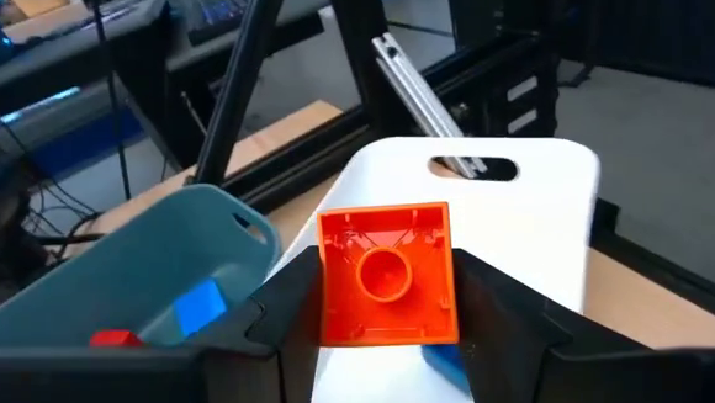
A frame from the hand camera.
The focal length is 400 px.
Taking 80 cm as the threshold, is the surface at column 660, row 46 beyond it from the camera? Reply YES or NO.

YES

Compute the depth of the orange brick at column 386, row 275 in camera coordinates. [cm] Leave out the unit.

8.8

Is the surface at column 448, row 386 nearer to the point the photo was taken from than the surface at column 605, row 239? Reply YES or NO.

YES

For my depth test, please say which of the surface at column 506, row 80 and the surface at column 472, row 1 is the farther object.

surface at column 472, row 1

What depth would a depth sensor at the camera report for the surface at column 400, row 153, in cm? Leave out the unit.

28.2

Give the 3D distance separating the surface at column 448, row 386 and the orange brick at column 386, row 275. [cm] Leave out the unit.

15.5

